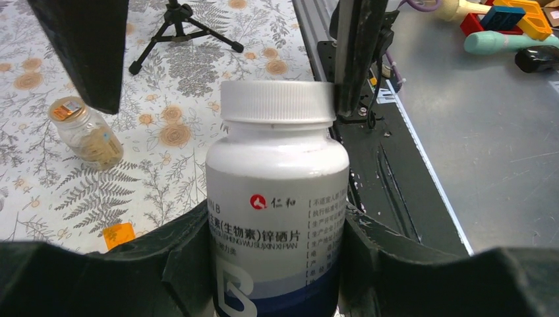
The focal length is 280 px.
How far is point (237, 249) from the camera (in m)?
0.088
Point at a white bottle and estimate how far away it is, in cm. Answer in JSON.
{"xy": [277, 191], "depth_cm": 8.1}
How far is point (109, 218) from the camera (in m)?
0.348
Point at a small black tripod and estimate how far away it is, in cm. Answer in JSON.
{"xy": [178, 26], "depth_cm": 50.1}
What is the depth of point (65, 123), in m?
0.306
